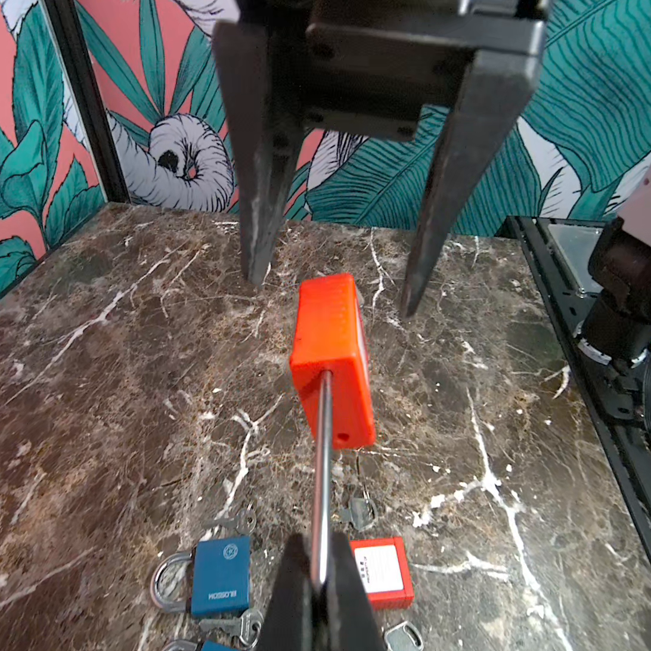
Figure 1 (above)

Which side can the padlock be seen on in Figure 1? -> left
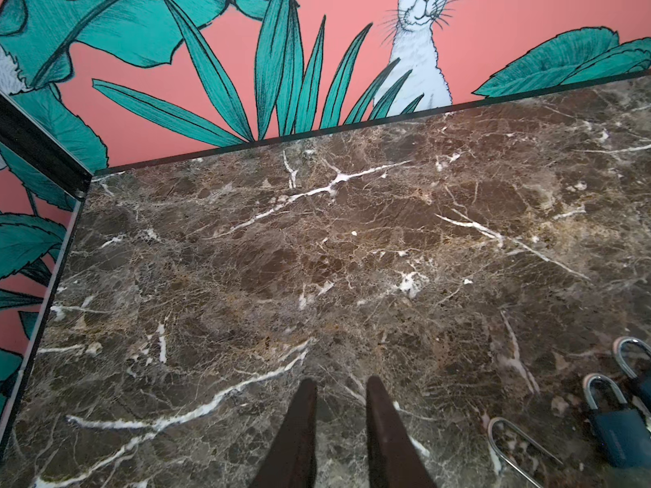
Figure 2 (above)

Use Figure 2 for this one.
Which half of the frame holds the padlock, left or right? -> right
